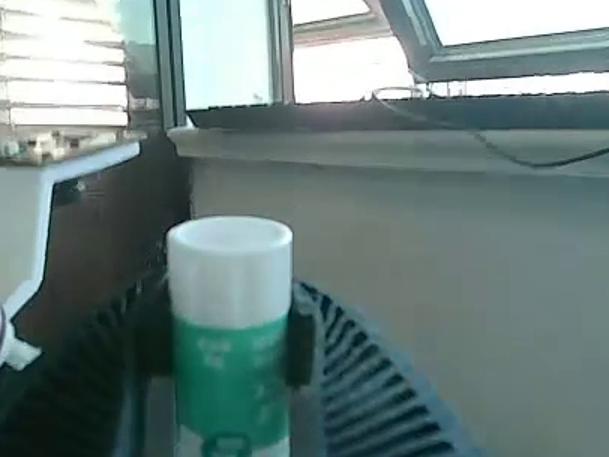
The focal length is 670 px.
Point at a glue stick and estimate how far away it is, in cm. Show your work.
Pixel: (227, 364)
Edge pixels: (174, 367), (285, 367)
Size in pixels = 285 - 174 = 111 px
Actual size ≈ 1.9 cm
Depth = focal length × actual size / size in pixels = 670 × 1.9 / 111 = 11.5 cm
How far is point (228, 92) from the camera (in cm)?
88.2
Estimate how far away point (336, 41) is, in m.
1.257
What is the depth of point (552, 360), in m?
0.494
